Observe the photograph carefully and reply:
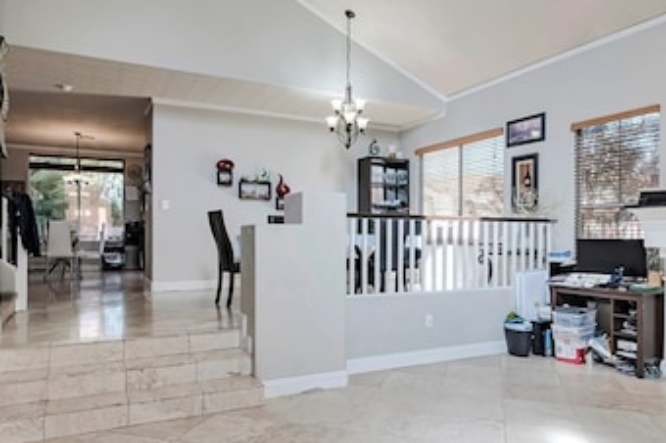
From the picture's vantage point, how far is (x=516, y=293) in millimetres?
5306

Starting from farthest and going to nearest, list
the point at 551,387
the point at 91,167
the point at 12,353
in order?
the point at 91,167
the point at 551,387
the point at 12,353

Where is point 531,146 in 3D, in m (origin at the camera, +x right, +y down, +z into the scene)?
(2.33, -0.88, 6.10)

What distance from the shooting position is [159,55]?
5152mm

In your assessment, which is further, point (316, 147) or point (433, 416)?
point (316, 147)

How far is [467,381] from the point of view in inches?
164

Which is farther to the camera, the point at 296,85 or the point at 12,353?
the point at 296,85

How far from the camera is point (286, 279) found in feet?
12.6

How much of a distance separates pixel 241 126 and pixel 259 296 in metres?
4.02

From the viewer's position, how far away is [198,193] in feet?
22.8

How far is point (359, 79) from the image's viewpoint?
6.53 m

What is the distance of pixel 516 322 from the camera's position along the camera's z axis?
201 inches

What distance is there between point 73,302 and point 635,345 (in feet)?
18.4

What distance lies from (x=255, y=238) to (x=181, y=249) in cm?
341

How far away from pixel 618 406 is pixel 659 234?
167 cm

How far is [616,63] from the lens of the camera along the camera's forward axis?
5236 millimetres

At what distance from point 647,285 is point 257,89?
4462 millimetres

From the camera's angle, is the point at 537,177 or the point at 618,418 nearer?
the point at 618,418

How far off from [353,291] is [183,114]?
3.79 meters

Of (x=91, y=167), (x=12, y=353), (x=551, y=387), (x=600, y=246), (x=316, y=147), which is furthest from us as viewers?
(x=91, y=167)

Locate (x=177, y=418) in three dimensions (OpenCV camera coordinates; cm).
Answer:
(-101, 127, 328)

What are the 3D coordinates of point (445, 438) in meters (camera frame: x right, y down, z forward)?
(0.66, 1.27, 2.98)

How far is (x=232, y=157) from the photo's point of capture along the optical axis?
7176mm
